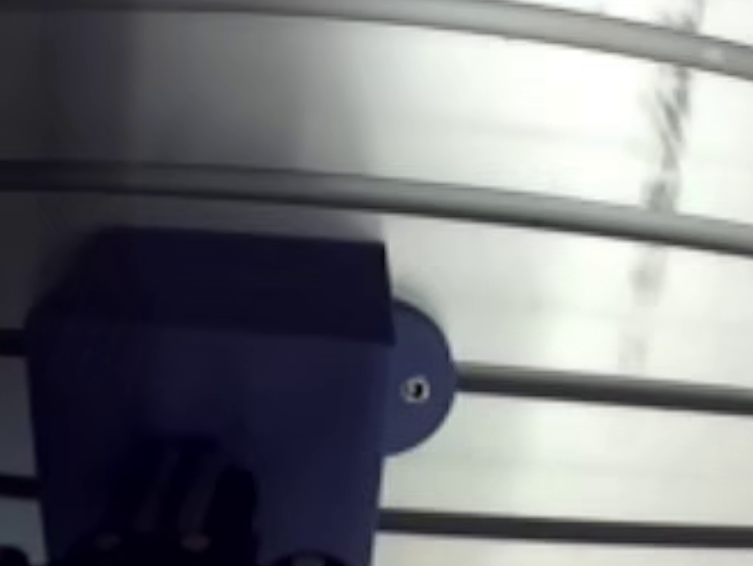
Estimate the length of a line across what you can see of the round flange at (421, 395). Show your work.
True size: about 3.6 cm
Opposite edges: (418, 445), (426, 314)
Size in the image = sqrt((426 - 418)^2 + (445 - 314)^2) = 131 px
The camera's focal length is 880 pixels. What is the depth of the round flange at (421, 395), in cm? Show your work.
Depth = focal length * true size / size in the image = 880 * 3.6 / 131 = 24.2 cm
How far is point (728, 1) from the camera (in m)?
0.20
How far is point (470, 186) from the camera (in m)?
0.23
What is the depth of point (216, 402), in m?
0.17
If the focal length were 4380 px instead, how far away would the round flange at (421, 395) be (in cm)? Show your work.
Depth = focal length * true size / size in the image = 4380 * 3.6 / 131 = 120.4 cm
